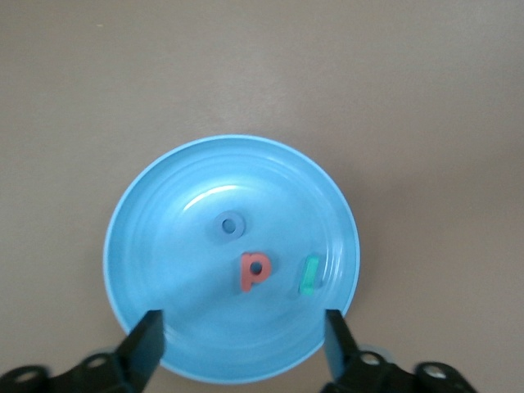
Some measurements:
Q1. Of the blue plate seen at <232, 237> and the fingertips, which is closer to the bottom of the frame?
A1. The fingertips are nearer the bottom of the frame than the blue plate seen at <232, 237>.

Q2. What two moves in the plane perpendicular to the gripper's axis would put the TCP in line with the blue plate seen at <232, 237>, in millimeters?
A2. Go 17 millimeters to the left and 23 millimeters up.

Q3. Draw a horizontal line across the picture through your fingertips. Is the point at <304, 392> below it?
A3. Yes.

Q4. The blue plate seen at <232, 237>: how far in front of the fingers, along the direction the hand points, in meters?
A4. Around 0.101 meters forward.

